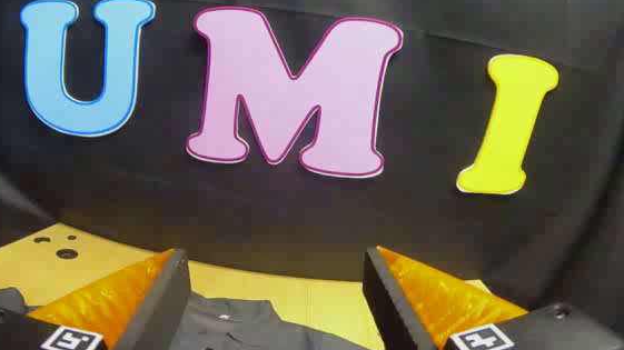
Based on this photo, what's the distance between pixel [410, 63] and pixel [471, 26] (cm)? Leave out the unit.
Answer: 14.1
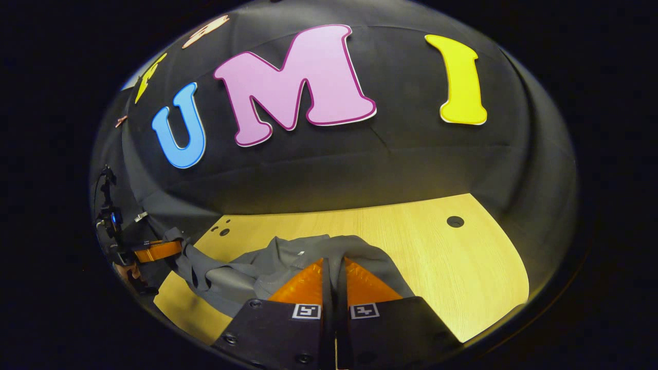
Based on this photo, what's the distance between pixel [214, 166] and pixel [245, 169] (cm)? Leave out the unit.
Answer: 13.2
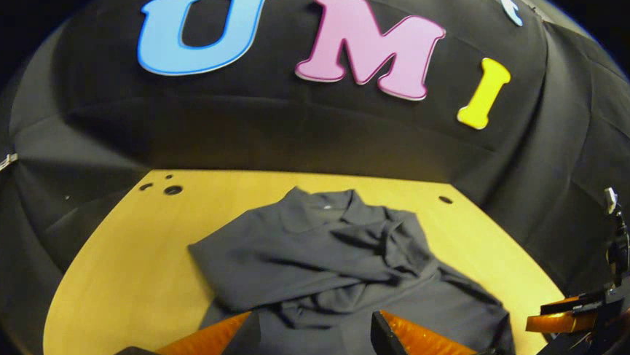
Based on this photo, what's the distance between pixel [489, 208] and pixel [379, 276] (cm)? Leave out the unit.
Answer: 81.5
